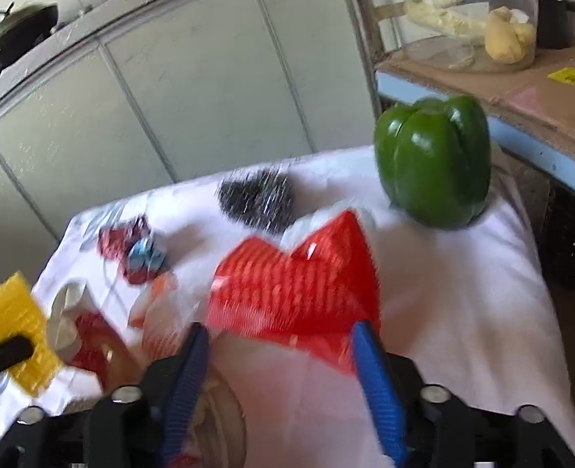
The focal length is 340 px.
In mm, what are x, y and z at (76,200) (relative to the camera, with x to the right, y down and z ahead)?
(-579, -95, 815)

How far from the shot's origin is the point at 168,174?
88.9 cm

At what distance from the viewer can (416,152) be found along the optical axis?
0.644 feet

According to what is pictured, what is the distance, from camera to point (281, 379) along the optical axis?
190 millimetres

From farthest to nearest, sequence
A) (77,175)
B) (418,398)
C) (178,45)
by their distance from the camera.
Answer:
(77,175) → (178,45) → (418,398)

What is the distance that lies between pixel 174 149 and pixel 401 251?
77.1 cm

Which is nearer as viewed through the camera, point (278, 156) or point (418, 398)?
point (418, 398)

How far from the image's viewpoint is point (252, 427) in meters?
0.172

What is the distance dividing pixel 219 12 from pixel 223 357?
2.635 feet

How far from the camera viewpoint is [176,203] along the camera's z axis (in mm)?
356

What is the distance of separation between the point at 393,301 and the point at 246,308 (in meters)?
0.101

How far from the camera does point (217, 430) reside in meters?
0.175

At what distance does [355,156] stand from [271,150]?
2.283ft

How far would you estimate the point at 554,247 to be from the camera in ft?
1.688

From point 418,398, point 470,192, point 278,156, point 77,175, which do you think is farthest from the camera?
point 278,156

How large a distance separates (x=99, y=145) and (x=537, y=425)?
93.7 centimetres

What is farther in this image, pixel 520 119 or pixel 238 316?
pixel 520 119

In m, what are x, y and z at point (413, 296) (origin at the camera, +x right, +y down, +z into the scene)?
(0.078, 0.038, 0.201)

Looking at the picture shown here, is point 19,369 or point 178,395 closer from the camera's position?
point 178,395

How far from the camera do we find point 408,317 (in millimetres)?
192

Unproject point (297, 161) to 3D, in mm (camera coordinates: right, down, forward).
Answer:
(9, -69, 322)

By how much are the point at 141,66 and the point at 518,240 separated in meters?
0.830

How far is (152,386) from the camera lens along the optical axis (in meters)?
0.080
